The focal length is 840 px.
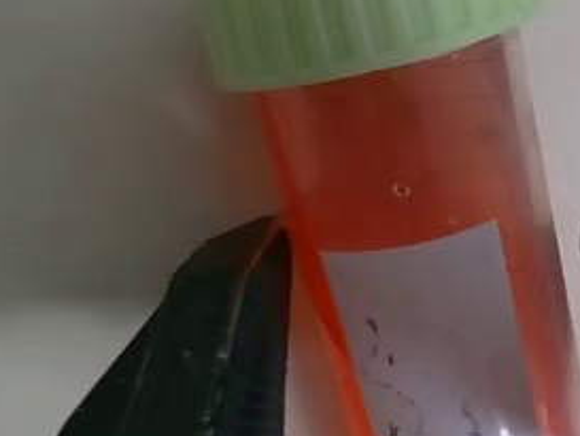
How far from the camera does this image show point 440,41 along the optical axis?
0.261 ft

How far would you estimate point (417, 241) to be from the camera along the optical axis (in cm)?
9.1

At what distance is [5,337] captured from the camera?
0.326ft

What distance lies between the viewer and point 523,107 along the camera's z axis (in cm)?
10.2

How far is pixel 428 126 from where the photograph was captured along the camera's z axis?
89 mm

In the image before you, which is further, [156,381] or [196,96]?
[196,96]

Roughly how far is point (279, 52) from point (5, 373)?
0.050 meters

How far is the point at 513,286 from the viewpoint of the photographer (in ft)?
0.309

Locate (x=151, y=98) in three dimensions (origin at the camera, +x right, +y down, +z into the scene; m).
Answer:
(-0.016, -0.014, 0.097)

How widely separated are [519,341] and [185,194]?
42 mm

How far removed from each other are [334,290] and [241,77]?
28 mm

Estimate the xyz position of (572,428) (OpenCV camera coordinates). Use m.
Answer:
(0.036, 0.027, 0.105)

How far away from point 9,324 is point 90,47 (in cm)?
3.3

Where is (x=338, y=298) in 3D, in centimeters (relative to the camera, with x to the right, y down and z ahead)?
(0.6, 0.9, 9.8)

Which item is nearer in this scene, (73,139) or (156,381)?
(156,381)

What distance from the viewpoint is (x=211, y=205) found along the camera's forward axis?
10.1 cm

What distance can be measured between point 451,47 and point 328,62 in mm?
12

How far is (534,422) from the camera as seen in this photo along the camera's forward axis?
0.099 meters

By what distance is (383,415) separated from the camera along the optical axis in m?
0.101

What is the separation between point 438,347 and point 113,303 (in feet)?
0.125
